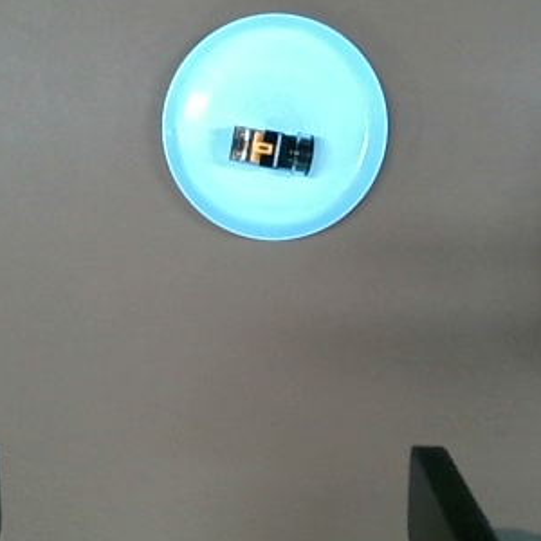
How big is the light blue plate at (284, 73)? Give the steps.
Real size: about 18.5 cm
Opposite edges: (275, 15), (275, 238)
Size in pixels = 238 - 15 = 223 px
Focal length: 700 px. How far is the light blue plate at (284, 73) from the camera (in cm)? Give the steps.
Depth = focal length * real size / size in pixels = 700 * 18.5 / 223 = 58.1 cm
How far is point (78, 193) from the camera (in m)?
0.605
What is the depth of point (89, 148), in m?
0.601
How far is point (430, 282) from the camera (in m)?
0.608
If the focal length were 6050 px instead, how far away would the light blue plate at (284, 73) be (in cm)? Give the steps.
Depth = focal length * real size / size in pixels = 6050 * 18.5 / 223 = 501.9 cm
